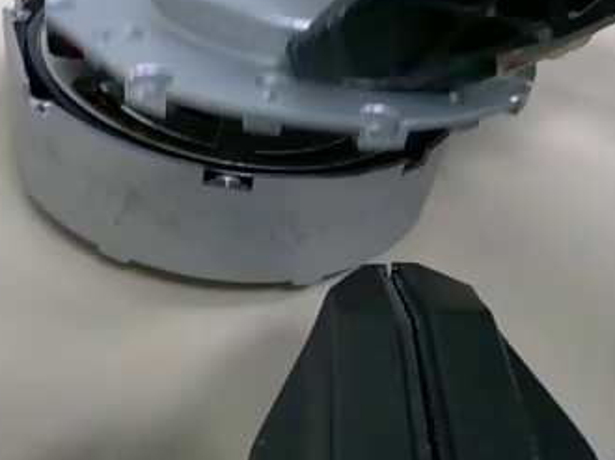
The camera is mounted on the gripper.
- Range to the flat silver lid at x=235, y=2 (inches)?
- ~4.5 inches
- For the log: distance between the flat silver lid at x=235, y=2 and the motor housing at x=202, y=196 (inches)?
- ~1.2 inches
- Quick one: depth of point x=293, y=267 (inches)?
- ~5.0 inches
